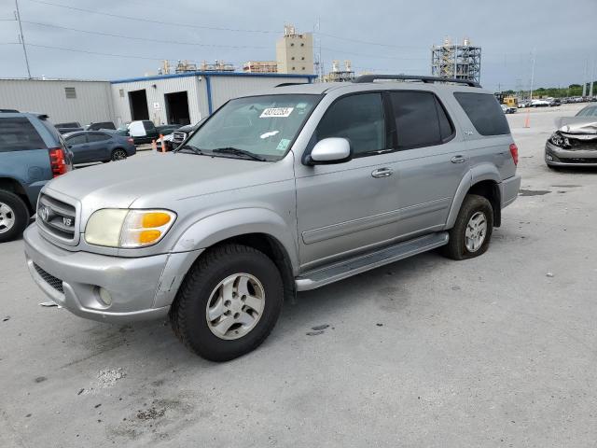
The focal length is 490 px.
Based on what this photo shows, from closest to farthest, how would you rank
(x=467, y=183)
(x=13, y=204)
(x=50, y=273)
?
(x=50, y=273), (x=467, y=183), (x=13, y=204)

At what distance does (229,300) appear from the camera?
3.19 m

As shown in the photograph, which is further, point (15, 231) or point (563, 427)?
point (15, 231)

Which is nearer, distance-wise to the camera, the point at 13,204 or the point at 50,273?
the point at 50,273

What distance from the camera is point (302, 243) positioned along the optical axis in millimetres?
3539

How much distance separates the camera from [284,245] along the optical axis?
3.39 m

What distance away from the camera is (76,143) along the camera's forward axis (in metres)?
18.1

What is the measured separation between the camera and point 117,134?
19.6 metres

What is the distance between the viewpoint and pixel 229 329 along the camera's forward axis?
129 inches

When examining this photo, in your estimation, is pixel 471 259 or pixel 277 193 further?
pixel 471 259

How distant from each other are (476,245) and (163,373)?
365 cm

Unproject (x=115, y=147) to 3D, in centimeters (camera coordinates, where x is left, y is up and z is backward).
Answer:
(719, 298, -1908)

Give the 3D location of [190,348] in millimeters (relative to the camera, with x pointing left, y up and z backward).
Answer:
(689, -797, -3109)

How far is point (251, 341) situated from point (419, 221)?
2013mm

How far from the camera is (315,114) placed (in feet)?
12.1

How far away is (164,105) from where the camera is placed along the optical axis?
33.9 metres

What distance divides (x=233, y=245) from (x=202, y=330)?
0.58 metres

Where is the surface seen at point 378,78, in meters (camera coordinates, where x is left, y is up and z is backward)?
(-0.73, 1.33, -4.46)

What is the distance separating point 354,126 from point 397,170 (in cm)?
55

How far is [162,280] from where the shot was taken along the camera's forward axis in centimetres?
284

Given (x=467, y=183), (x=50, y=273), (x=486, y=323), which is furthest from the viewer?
(x=467, y=183)

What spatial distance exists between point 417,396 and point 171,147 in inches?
637

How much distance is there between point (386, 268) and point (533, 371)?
85.8 inches
